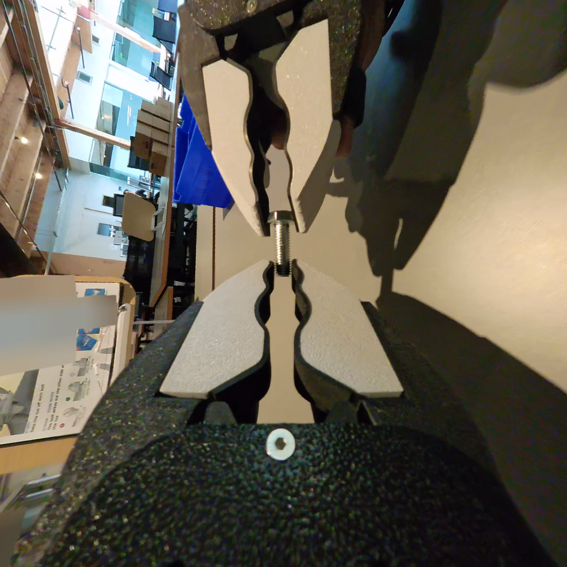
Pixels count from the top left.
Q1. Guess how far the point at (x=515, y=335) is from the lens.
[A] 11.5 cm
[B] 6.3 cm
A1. A

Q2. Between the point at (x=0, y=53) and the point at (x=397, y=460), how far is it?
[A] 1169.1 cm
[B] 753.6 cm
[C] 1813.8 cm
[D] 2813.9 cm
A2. B

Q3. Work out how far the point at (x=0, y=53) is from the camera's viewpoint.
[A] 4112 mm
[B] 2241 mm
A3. A

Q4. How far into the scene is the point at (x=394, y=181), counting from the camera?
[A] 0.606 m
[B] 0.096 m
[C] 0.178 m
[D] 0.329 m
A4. C

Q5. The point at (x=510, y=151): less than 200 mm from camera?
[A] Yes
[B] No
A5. A

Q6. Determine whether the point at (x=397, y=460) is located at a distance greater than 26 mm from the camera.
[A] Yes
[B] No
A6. A

